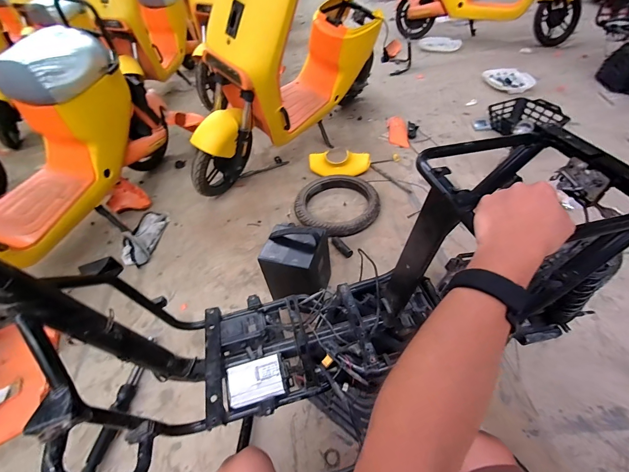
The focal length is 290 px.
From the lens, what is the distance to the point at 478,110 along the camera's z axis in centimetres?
176.2

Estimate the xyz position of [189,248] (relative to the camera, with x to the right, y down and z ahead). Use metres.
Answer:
(-0.531, 0.055, 1.238)

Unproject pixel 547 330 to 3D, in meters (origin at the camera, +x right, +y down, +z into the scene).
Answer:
(0.509, 0.206, 0.635)

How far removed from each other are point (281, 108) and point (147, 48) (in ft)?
4.741

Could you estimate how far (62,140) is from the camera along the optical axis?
1.135 metres

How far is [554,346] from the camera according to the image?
827 mm

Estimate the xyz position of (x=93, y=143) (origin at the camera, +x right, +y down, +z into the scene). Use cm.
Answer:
(-87.2, -36.7, 115.0)

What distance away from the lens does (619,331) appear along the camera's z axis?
2.772 ft

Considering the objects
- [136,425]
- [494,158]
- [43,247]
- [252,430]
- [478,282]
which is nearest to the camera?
[478,282]

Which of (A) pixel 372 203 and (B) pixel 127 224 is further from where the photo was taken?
(B) pixel 127 224

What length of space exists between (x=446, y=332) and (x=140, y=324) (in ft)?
3.374

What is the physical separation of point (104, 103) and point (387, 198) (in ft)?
3.958

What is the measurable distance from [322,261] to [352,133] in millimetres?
1113

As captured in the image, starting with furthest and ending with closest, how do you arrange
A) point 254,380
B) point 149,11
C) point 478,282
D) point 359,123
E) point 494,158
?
point 149,11, point 359,123, point 494,158, point 254,380, point 478,282

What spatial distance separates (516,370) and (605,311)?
376 millimetres

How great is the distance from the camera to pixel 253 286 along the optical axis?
1.067m

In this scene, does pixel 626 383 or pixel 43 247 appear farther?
pixel 43 247

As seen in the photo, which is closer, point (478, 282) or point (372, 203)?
point (478, 282)

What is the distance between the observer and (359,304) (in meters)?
0.725

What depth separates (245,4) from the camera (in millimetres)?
894

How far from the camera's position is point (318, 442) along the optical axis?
72.1 centimetres

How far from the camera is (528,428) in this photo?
0.711m

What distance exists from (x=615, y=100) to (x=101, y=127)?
280.1 cm
